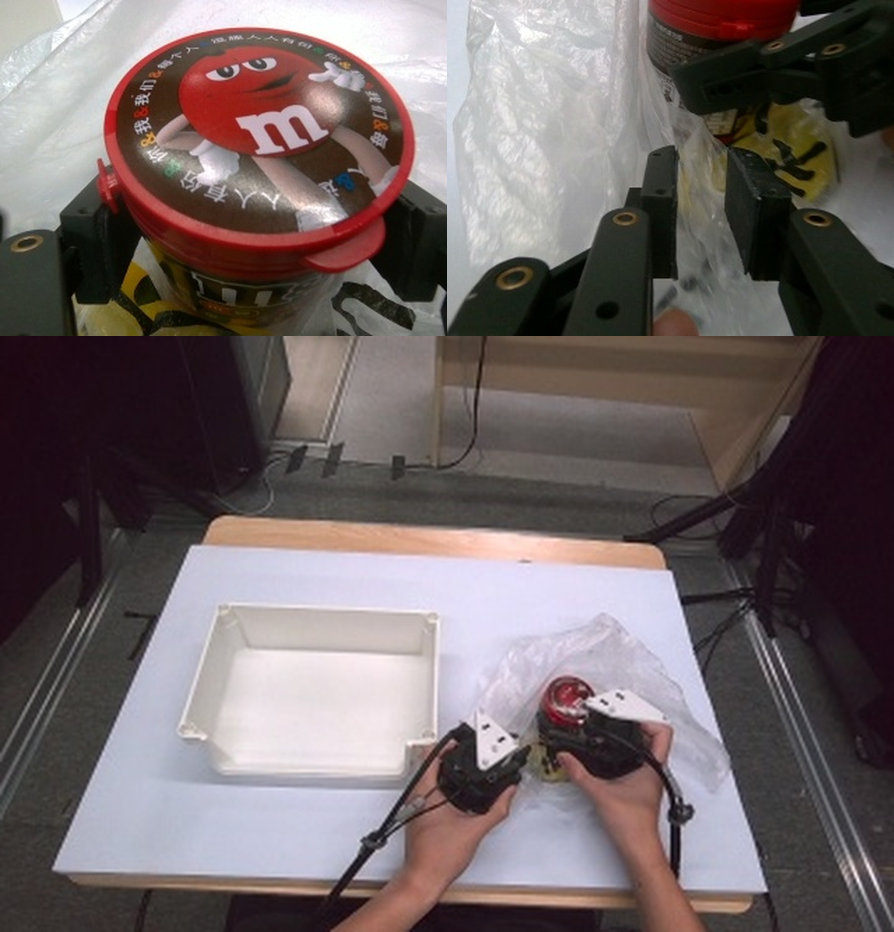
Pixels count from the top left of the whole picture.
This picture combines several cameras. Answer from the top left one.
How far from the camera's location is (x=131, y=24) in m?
0.234

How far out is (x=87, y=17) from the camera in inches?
9.15

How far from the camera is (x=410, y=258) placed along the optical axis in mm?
73

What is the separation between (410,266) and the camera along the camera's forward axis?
7.3 centimetres

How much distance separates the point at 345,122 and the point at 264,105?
18 mm

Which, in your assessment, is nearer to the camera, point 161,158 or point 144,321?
point 161,158

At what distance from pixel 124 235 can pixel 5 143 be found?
0.412 ft

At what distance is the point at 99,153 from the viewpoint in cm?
16.1

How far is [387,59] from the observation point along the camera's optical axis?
7.92 inches

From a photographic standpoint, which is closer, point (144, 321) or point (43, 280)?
point (43, 280)

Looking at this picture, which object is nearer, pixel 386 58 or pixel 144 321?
pixel 144 321

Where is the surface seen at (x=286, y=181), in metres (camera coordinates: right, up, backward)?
(0.012, -0.003, -0.058)

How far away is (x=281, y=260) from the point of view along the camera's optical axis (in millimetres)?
54

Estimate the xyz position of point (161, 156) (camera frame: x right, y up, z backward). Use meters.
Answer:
(-0.013, 0.002, -0.062)

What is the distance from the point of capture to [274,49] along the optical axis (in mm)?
83

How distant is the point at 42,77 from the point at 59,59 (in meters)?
0.020

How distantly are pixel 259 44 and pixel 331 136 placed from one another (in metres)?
0.037
